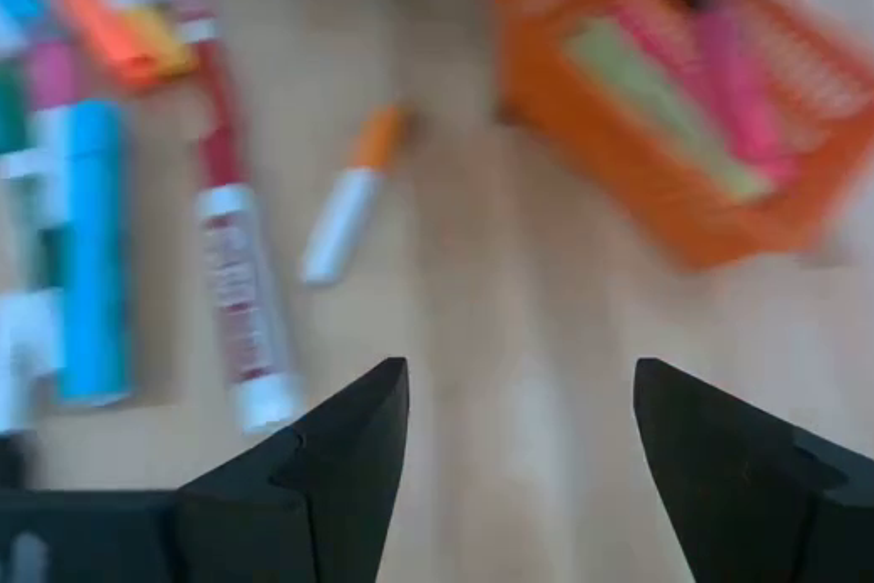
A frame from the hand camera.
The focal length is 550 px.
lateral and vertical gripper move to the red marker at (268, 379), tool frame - Left 8 centimetres / down 4 centimetres
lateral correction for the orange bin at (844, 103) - Right 16 centimetres
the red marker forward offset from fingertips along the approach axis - 7 centimetres
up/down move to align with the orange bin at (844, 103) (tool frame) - Up 5 centimetres
